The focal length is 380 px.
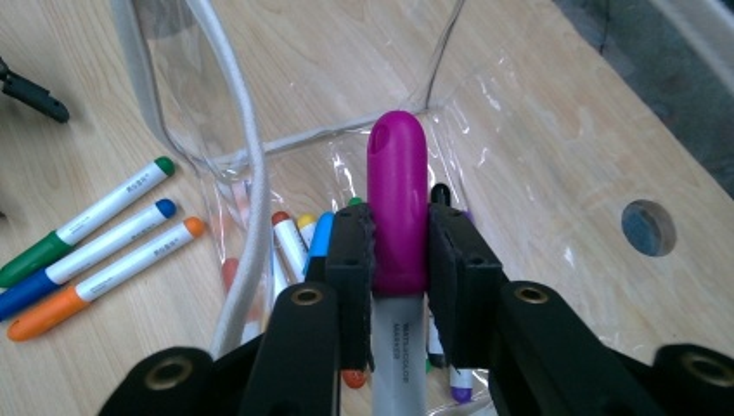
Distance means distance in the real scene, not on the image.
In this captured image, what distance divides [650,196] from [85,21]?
0.514 meters

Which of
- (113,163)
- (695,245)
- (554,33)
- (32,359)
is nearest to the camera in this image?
(32,359)

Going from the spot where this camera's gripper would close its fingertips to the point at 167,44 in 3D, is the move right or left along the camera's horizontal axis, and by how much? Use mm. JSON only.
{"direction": "left", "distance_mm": 97}

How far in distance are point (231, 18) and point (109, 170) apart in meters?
0.169

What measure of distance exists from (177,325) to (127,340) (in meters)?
0.034

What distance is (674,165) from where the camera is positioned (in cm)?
33.5

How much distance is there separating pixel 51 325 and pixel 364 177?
9.35 inches

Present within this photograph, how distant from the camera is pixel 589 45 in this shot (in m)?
0.365

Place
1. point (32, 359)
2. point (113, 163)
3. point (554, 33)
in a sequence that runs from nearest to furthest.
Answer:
point (32, 359)
point (113, 163)
point (554, 33)

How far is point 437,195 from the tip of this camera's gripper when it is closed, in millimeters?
185

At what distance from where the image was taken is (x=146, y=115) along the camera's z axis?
19.7 centimetres

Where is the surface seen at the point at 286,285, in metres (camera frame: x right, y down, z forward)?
(-0.056, 0.054, 0.265)

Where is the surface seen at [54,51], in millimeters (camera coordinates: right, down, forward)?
(-263, -132, 315)

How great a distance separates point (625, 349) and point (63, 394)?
0.399m

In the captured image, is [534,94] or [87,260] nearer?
[87,260]

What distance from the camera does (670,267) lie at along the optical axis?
307 mm

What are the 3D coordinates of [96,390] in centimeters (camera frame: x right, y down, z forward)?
(-18.0, 12.1, 24.8)

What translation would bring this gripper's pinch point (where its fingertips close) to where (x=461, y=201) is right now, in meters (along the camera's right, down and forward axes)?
(0.068, -0.012, 0.194)

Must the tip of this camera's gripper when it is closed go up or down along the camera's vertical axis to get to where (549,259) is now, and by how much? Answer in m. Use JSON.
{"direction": "down", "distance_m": 0.034}

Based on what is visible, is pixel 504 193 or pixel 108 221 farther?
pixel 504 193

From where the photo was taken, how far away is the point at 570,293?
29.3 centimetres

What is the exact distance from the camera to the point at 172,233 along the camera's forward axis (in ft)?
0.874

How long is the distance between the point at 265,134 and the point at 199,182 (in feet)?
0.212

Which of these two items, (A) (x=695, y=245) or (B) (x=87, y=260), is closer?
(B) (x=87, y=260)

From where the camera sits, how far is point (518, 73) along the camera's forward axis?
0.348 metres

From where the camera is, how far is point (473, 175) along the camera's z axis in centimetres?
31.5

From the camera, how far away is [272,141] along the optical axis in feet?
1.000
